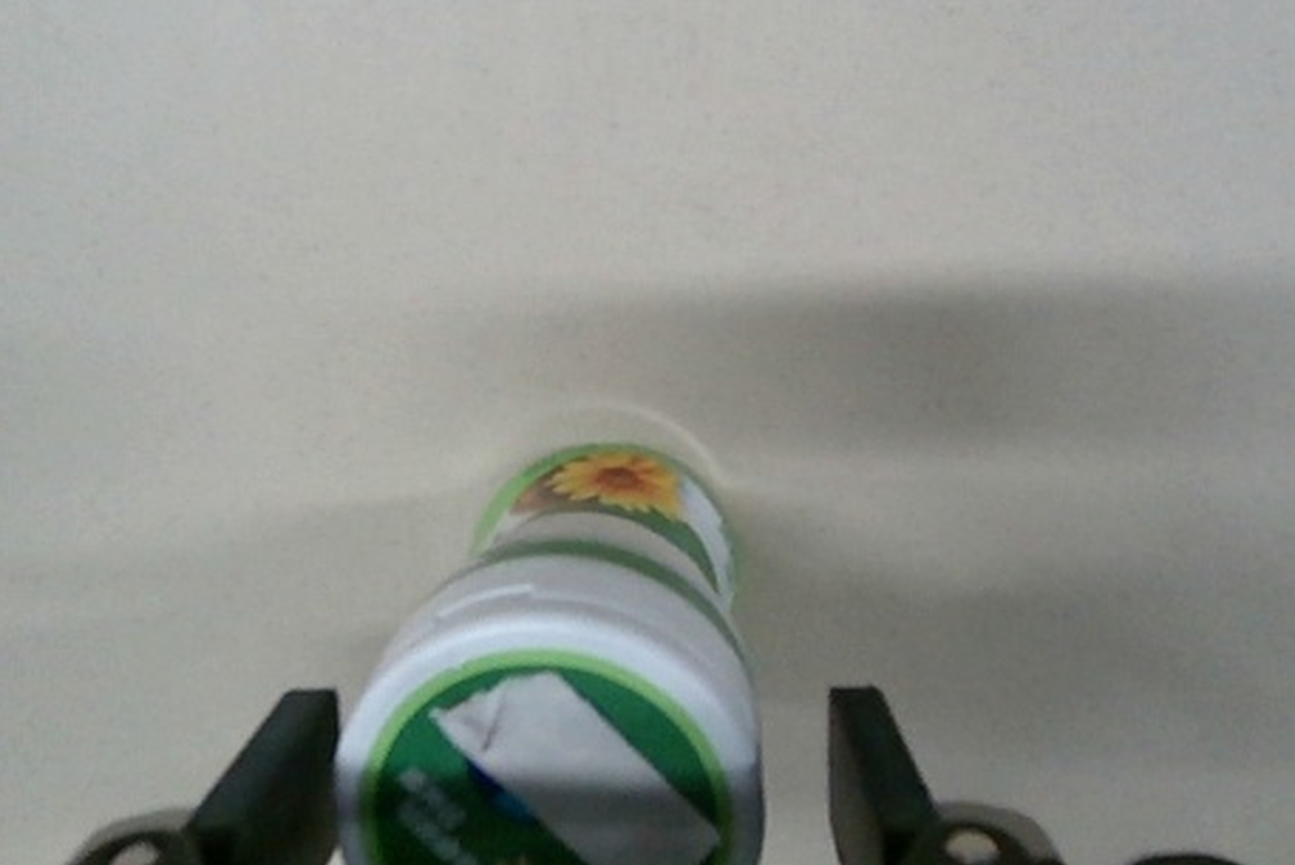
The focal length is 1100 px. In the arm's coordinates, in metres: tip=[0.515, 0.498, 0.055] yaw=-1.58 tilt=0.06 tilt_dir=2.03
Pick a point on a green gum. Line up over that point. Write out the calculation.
Green gum: at (559, 784)
Spot straight below the gripper: (587, 717)
Error right in the picture ≈ 0.001 m
Error up in the picture ≈ 0.009 m, after correcting for the viewing angle (in raw pixels, the point is below the landing spot)
Picture right, in the arm's axes = (cos(yaw), sin(yaw)) = (cos(-1.58), sin(-1.58)) = (-0.009, -1.000)
Picture up, in the arm's axes = (-sin(yaw), cos(yaw)) = (1.000, -0.009)
Move = error right * picture right + error up * picture up = 0.001 * (-0.009, -1.000) + 0.009 * (1.000, -0.009) = (0.009, -0.001) m
Goal = tip + move = (0.515, 0.498) + (0.009, -0.001) = (0.524, 0.497) m
Distance to move = sqrt(0.009^2 + (-0.001)^2) = 0.009 m
Lined up already (within 0.02 m)? 0.009 < 0.02, so yes
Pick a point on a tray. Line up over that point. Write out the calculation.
Tray: at (1098, 86)
Spot straight below the gripper: (587, 717)
Error right in the picture ≈ 0.089 m
Error up in the picture ≈ 0.090 m
Picture right, in the arm's axes = (cos(yaw), sin(yaw)) = (cos(-1.58), sin(-1.58)) = (-0.009, -1.000)
Picture up, in the arm's axes = (-sin(yaw), cos(yaw)) = (1.000, -0.009)
Move = error right * picture right + error up * picture up = 0.089 * (-0.009, -1.000) + 0.090 * (1.000, -0.009) = (0.089, -0.090) m
Goal = tip + move = (0.515, 0.498) + (0.089, -0.090) = (0.604, 0.408) m
Distance to move = sqrt(0.089^2 + (-0.090)^2) = 0.127 m
Lined up already (within 0.02 m)? 0.127 >= 0.02, so no
